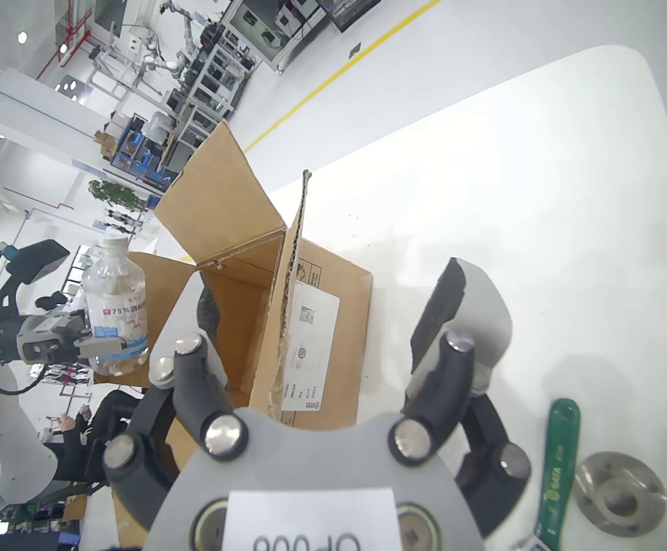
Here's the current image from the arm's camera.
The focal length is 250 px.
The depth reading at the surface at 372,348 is 33.3 cm.
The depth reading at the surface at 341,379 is 29.8 cm.
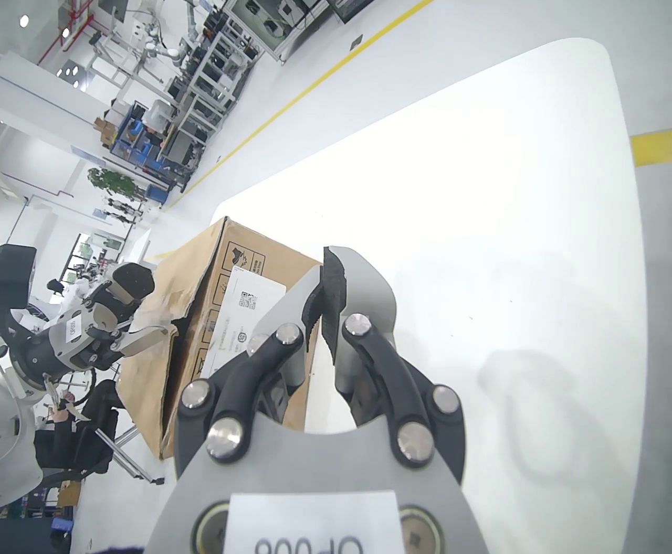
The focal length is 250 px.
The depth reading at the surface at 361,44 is 192.0 cm.
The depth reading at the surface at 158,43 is 388.5 cm.
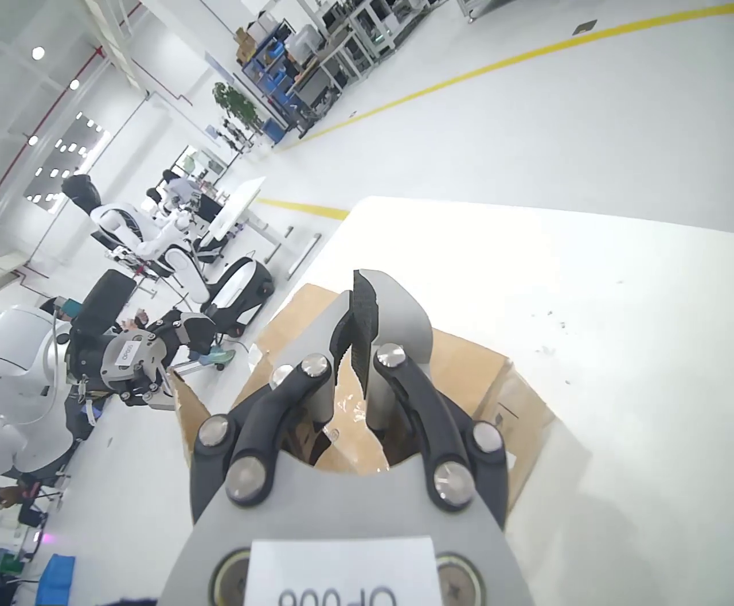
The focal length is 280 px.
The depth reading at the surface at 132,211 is 172.3 cm.
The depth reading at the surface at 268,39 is 486.0 cm.
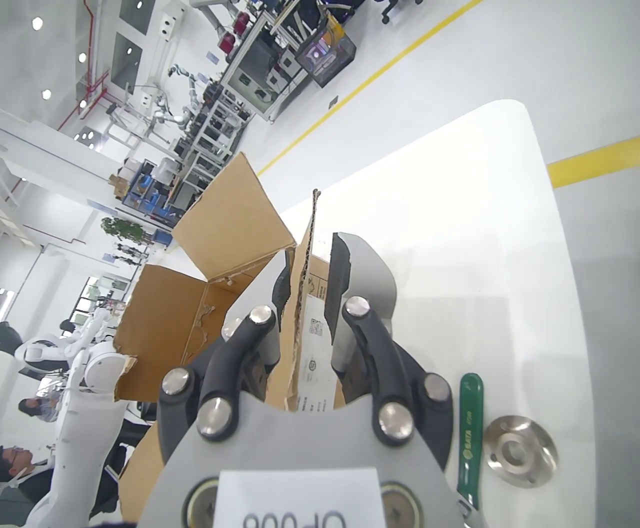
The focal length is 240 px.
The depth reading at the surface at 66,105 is 582.6 cm.
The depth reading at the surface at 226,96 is 476.2 cm.
